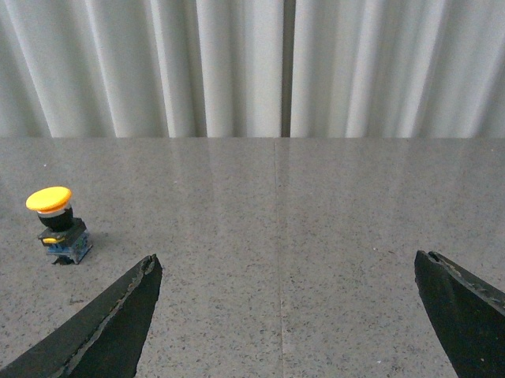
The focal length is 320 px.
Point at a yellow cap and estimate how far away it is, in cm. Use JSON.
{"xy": [48, 200], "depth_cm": 29.8}
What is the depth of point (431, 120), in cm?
67.0
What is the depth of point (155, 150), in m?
0.597
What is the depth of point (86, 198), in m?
0.448
